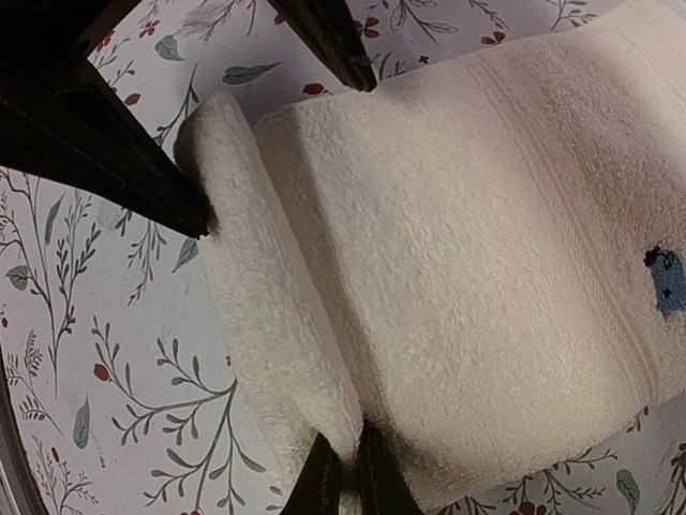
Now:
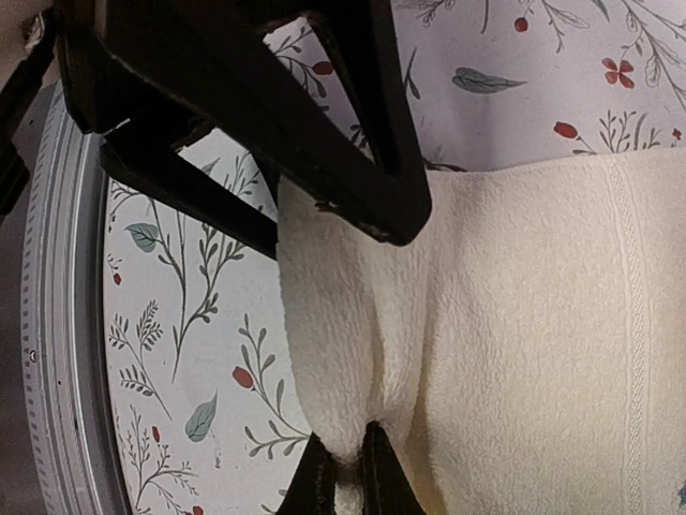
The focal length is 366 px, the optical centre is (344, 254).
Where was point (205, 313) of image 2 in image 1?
[67, 326]
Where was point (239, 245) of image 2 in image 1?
[84, 258]
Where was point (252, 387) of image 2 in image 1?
[109, 379]
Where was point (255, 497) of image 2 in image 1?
[137, 486]
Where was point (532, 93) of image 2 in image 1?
[285, 70]
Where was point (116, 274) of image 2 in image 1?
[3, 318]
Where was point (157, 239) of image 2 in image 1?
[27, 276]
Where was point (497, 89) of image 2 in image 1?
[257, 75]
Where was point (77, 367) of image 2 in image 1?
out of view
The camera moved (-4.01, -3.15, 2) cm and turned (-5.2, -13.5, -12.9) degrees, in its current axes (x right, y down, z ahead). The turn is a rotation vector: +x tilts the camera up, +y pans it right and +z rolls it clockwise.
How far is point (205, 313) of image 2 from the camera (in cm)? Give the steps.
Match in image 1: (67, 326)
Lens distortion: too large to triangulate
Depth by eye ≈ 14.7 cm
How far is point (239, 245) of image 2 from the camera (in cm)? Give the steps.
Match in image 1: (84, 258)
Lens distortion: too large to triangulate
Depth by eye ≈ 14.5 cm
